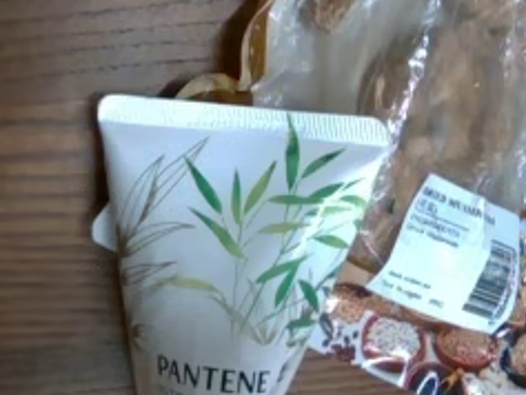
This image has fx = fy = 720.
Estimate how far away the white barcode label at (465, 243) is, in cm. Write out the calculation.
Real span: about 3.8 cm
Edge pixels: (430, 315), (487, 202)
Span in the image = sqrt((487 - 430)^2 + (315 - 202)^2) = 127 px
Depth = focal length * real span / span in the image = 720 * 3.8 / 127 = 21.5 cm
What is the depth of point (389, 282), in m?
0.213
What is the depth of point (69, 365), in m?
0.226
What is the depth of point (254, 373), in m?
0.203
